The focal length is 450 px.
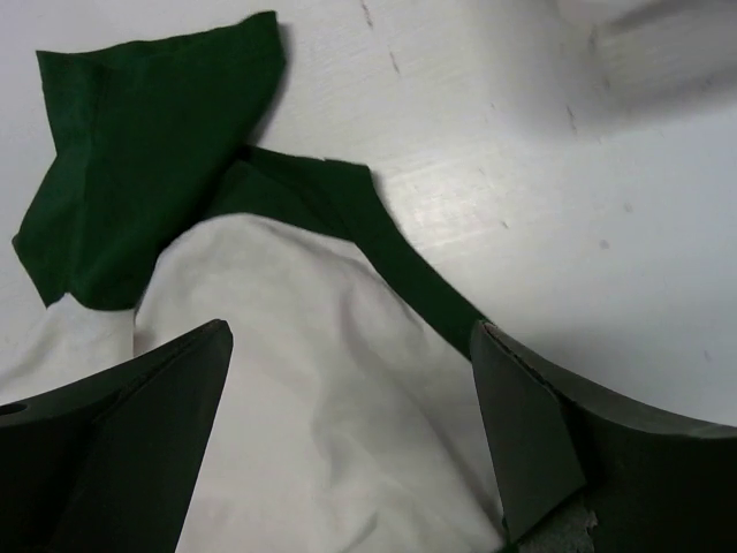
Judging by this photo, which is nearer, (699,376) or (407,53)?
(699,376)

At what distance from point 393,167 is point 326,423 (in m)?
0.16

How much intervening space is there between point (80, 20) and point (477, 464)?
0.40 metres

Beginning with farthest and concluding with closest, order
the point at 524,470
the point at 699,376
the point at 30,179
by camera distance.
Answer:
the point at 30,179
the point at 699,376
the point at 524,470

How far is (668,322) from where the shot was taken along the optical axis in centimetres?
22.8

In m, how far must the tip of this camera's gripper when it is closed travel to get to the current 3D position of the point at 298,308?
0.13

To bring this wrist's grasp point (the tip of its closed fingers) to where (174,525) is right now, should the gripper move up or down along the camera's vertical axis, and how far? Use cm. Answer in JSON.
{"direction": "down", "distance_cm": 4.3}

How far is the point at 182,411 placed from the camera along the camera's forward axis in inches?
4.47

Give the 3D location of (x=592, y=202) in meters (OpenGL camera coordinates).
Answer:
(0.118, 0.043, -0.236)

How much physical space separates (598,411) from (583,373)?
180 millimetres

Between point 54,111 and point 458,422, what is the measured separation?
32.9 centimetres

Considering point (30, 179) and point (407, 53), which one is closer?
point (407, 53)

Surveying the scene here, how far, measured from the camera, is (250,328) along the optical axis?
285 mm

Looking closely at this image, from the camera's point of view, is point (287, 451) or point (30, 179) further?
point (30, 179)

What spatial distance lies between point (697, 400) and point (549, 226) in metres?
0.11

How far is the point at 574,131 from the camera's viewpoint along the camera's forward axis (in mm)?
238

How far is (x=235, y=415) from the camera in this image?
28.9 centimetres

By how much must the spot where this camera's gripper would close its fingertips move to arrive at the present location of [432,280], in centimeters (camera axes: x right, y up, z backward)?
(4.2, 1.8, -10.5)

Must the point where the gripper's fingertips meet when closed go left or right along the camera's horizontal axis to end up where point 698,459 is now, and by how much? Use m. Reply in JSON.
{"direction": "right", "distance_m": 0.042}

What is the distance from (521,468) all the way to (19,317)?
0.37m

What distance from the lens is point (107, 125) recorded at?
0.926 feet

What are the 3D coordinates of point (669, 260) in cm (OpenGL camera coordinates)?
(15.3, 1.1, -22.8)

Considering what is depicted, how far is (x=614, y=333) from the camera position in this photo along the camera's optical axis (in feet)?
0.77

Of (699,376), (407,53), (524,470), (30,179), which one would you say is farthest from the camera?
(30,179)

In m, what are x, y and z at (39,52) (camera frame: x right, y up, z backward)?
(-0.221, 0.155, -0.300)

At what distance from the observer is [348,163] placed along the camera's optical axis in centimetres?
26.3

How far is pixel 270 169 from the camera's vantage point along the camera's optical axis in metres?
0.28
